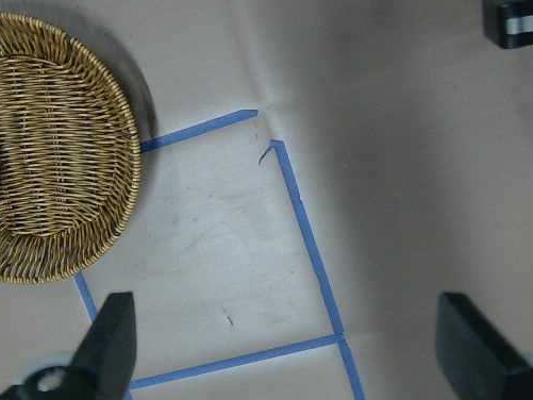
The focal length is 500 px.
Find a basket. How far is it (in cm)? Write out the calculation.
Position in the image: (40, 133)
Opposite edges: (16, 15), (16, 282)
Apparent size = 282 - 15 = 267 px
True size ≈ 25.0 cm
Distance = focal length × true size / apparent size = 500 × 25.0 / 267 = 46.8 cm
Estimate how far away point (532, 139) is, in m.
0.432
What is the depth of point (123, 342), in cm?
12.8
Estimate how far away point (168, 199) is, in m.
0.482
